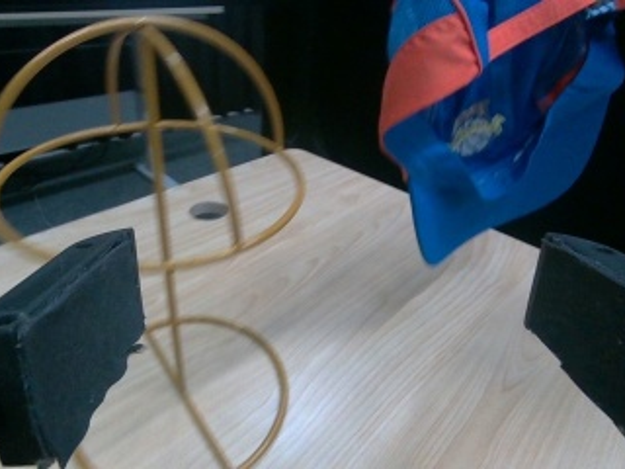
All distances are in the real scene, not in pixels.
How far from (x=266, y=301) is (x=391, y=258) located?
6.32 inches

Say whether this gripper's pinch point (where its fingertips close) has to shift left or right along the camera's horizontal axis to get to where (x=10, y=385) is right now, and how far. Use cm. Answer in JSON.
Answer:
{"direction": "left", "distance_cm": 4.7}

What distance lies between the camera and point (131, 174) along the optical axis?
6.351 ft

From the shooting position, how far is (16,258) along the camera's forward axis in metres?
0.436

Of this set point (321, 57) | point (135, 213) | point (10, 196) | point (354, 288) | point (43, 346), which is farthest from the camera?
point (10, 196)

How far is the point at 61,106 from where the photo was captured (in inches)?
61.51

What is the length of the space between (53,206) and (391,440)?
1.757m

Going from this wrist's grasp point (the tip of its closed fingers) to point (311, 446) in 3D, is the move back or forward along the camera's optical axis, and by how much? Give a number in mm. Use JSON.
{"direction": "forward", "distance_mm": 180}

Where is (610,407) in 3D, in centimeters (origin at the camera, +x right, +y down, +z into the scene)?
(5.4, 3.1, 7.8)

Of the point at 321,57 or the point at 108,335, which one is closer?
the point at 108,335

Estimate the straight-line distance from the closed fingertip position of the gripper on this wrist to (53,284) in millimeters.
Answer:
67

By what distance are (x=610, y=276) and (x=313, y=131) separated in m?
1.620

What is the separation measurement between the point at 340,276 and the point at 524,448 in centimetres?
22.2

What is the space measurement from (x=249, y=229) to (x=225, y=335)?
17.6 centimetres

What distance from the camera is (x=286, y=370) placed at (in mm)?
346

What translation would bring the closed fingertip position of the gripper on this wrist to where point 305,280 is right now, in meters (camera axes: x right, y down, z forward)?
(-0.012, 0.041, 0.334)

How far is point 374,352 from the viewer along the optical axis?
1.216ft

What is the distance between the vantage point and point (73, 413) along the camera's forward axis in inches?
2.65

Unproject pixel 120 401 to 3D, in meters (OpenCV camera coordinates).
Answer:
(-0.143, 0.125, 0.309)

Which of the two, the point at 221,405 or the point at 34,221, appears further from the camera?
the point at 34,221

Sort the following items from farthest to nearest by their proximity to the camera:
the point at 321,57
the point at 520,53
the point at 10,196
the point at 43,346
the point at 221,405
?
the point at 10,196
the point at 321,57
the point at 221,405
the point at 520,53
the point at 43,346

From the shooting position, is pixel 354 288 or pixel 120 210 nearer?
pixel 354 288

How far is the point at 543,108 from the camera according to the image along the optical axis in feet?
0.884

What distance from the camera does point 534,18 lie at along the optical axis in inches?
9.26

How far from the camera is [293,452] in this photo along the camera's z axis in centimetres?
28.9

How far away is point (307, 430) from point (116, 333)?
255 millimetres

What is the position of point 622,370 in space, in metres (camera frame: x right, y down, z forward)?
(0.054, 0.024, 0.075)
